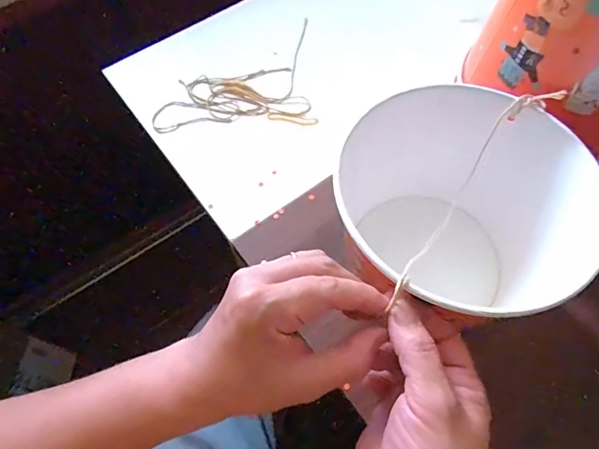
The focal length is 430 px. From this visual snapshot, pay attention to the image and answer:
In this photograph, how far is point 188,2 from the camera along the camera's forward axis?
863mm

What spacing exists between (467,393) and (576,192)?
151 millimetres

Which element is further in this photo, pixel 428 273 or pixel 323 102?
pixel 323 102

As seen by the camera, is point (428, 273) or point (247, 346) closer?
point (247, 346)

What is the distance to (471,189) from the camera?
1.173ft

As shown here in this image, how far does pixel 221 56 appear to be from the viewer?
520 mm

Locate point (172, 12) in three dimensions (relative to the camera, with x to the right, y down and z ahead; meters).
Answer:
(-0.254, -0.426, 0.852)

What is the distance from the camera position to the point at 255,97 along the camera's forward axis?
0.486 metres

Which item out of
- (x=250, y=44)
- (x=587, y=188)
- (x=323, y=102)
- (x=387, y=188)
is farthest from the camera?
(x=250, y=44)

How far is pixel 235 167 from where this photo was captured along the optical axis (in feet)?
1.460

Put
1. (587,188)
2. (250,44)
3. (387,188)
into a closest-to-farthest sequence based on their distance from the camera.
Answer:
1. (587,188)
2. (387,188)
3. (250,44)

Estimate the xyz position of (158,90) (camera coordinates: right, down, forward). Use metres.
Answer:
(-0.166, -0.157, 0.499)

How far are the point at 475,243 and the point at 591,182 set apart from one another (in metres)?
0.136

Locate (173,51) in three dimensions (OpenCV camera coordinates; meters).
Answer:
(-0.157, -0.216, 0.529)

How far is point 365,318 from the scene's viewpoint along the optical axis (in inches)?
9.09

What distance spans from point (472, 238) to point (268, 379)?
0.840 feet

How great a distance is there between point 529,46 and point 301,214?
22.5cm

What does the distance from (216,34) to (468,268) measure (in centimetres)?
40.8

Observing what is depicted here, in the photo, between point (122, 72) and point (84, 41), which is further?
point (84, 41)

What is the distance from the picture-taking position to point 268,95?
1.593 ft

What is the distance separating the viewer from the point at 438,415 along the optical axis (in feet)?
0.660

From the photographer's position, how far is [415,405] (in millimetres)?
208

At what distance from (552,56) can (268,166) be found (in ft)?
0.854
